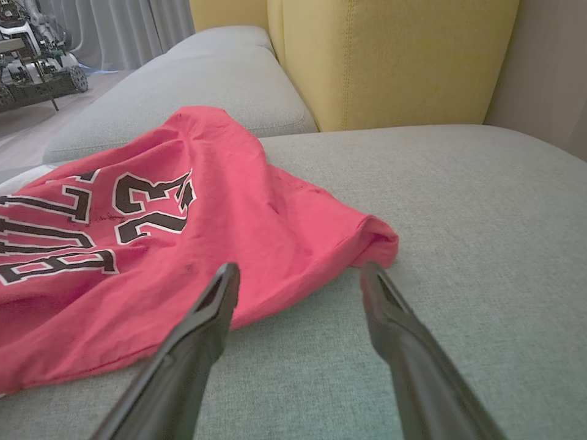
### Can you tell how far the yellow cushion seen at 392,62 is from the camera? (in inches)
Roughly 20.0 inches from the viewpoint.

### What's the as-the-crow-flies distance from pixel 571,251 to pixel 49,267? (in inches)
approx 13.8 inches

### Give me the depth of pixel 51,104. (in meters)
The camera is 2.314 meters from pixel 51,104.

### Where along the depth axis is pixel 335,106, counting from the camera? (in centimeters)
Approximately 57.9 centimeters.

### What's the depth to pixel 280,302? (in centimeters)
The depth is 16.2 centimeters.

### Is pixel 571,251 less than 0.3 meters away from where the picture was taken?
Yes

